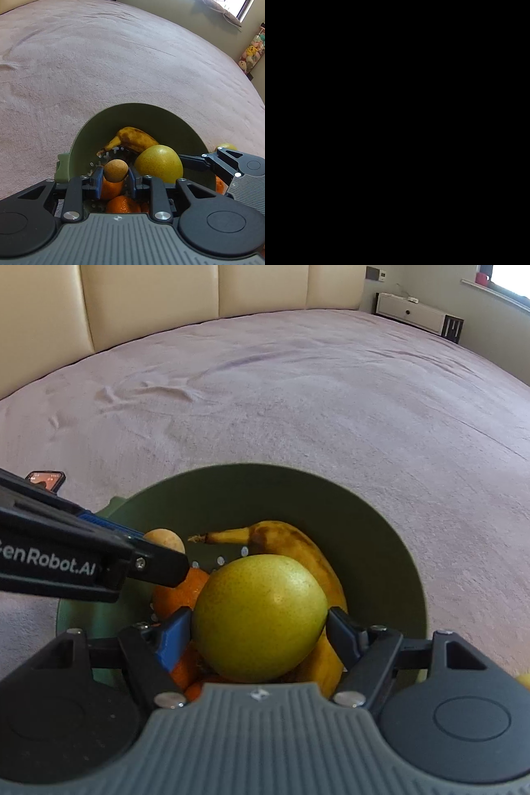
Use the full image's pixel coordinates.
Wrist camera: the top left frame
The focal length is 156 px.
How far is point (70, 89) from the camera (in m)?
0.306
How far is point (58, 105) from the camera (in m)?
0.277
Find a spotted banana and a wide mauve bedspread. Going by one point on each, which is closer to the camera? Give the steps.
Spotted banana: pixel (133, 139), depth ≈ 23.3 cm
Wide mauve bedspread: pixel (96, 63), depth ≈ 38.5 cm
Compare the depths: 23.3 < 38.5
Closer: spotted banana
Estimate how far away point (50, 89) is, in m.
0.293
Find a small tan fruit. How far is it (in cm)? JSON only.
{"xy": [116, 170], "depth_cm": 14.5}
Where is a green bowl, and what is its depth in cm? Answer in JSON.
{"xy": [160, 117], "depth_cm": 23.8}
